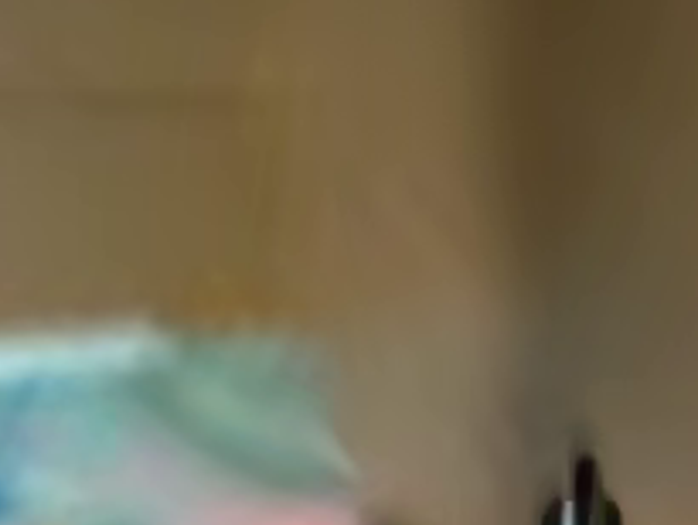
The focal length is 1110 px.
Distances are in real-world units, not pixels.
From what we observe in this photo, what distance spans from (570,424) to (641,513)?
0.054m

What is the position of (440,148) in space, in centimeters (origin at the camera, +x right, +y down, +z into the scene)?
(4.1, -4.8, 47.8)

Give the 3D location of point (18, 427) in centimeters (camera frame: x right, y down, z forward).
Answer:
(-27.4, 14.3, 99.3)

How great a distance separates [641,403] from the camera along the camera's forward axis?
0.305 meters

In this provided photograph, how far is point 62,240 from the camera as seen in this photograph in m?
0.897

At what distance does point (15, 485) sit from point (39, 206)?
28.0cm

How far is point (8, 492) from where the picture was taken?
3.345ft

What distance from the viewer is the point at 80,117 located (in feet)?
2.813

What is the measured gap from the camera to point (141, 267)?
919 millimetres

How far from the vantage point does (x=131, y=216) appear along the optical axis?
2.950ft

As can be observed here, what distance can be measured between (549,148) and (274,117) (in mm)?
540

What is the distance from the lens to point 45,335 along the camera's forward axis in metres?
0.921

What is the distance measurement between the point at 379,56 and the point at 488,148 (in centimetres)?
16.2

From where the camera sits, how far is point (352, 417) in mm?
696

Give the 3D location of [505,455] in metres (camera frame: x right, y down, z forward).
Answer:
(0.062, 0.075, 0.422)

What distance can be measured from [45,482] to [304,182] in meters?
0.414

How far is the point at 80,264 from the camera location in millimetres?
909
